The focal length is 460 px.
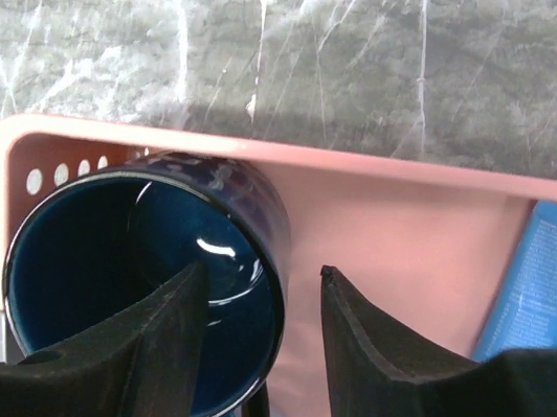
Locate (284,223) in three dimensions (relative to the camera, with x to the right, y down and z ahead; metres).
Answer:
(0.002, 0.006, 0.195)

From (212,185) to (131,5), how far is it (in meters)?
0.120

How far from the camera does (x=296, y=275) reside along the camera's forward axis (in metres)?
0.226

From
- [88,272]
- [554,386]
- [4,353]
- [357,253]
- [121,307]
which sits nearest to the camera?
[554,386]

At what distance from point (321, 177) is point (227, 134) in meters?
0.049

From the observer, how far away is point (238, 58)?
8.15 inches

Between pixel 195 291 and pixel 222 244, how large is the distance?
9.3cm

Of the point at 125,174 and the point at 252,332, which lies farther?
the point at 252,332

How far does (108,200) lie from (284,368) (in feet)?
0.410

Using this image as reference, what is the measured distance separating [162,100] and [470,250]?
0.536ft

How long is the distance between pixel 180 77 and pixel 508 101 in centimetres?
15.0

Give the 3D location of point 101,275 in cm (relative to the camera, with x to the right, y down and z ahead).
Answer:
(-7.5, 2.8, 19.0)

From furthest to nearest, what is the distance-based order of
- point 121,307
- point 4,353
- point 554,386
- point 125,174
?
point 121,307 → point 4,353 → point 125,174 → point 554,386

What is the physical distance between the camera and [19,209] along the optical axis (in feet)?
0.475

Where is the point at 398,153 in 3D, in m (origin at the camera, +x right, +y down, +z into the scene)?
(0.056, -0.026, 0.213)

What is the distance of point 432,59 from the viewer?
20.3 centimetres

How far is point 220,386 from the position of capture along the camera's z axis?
0.155 m

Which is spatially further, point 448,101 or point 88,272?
point 448,101

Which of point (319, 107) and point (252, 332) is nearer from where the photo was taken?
point (252, 332)

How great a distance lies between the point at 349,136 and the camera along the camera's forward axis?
0.696 ft

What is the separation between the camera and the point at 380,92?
0.207m

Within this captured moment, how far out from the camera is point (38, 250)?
147mm

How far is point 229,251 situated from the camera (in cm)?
21.7
